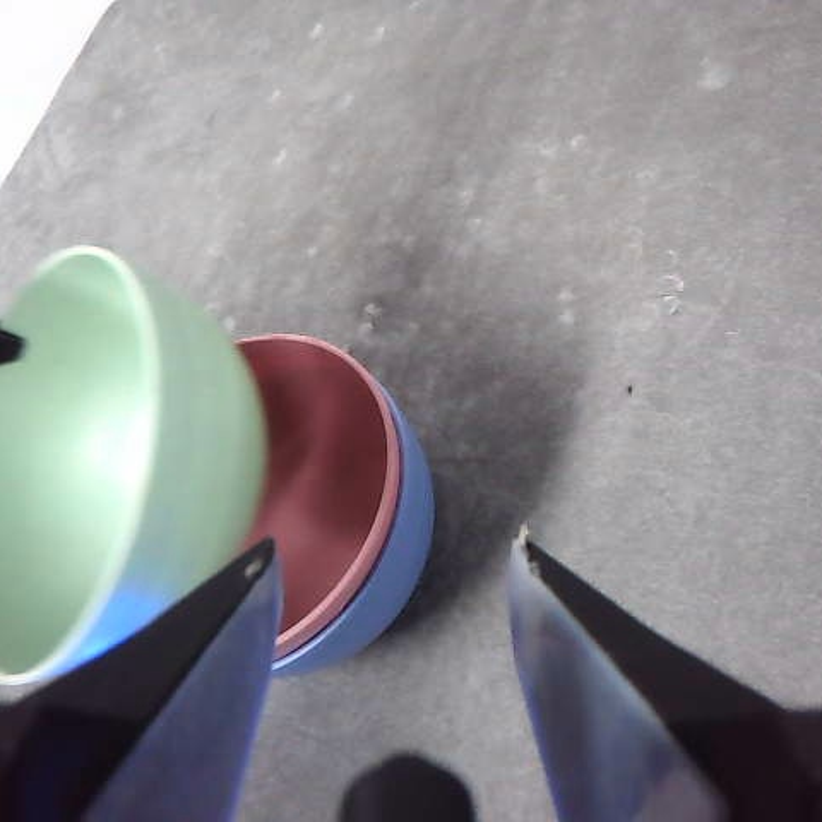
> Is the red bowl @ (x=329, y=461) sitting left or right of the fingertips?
Left, as far as I can tell.
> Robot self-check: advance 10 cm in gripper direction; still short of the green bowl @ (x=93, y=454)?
Yes
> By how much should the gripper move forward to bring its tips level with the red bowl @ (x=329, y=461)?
Close to 24.5 cm.
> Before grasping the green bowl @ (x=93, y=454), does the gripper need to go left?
Yes
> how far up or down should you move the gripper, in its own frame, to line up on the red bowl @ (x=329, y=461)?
For the arm to point straight at the red bowl @ (x=329, y=461), its up/down shift in the gripper's own frame is 9.7 cm down.
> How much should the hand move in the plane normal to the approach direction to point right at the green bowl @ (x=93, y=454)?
It's 13.0 cm left and 6.7 cm down in the gripper's frame.
